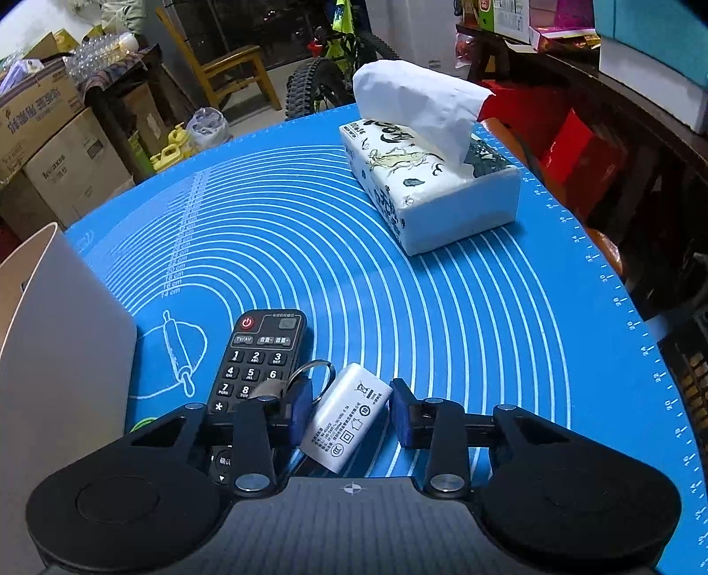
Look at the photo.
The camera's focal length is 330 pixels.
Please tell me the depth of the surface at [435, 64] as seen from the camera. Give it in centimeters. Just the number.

102.9

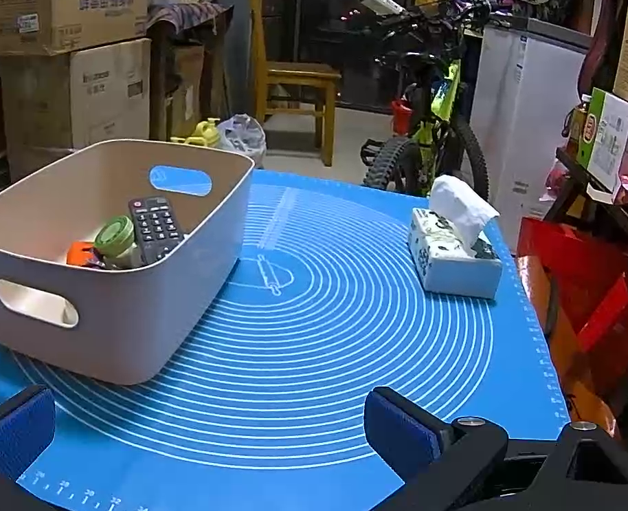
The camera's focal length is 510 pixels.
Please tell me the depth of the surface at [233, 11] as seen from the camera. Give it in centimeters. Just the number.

223.5

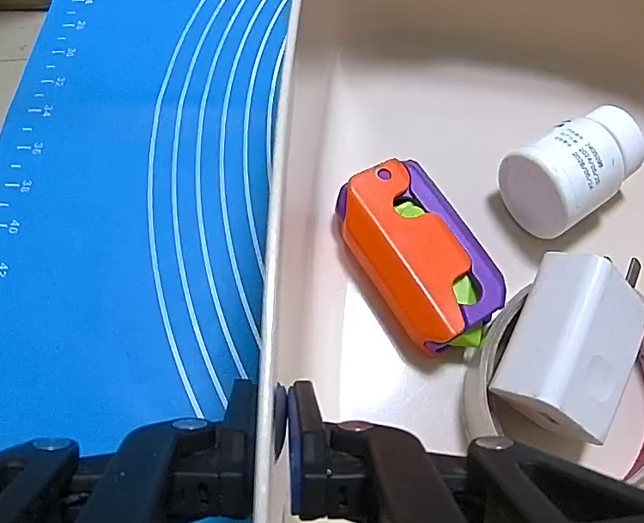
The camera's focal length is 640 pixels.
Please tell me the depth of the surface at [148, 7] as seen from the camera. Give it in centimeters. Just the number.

30.7

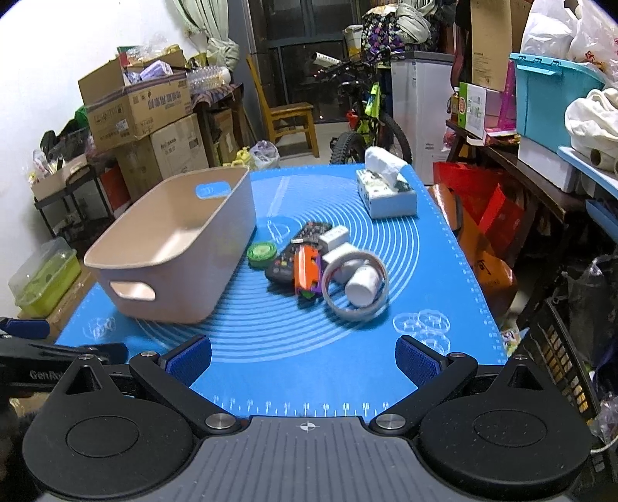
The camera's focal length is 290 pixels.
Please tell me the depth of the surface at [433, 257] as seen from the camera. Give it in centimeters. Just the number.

42.2

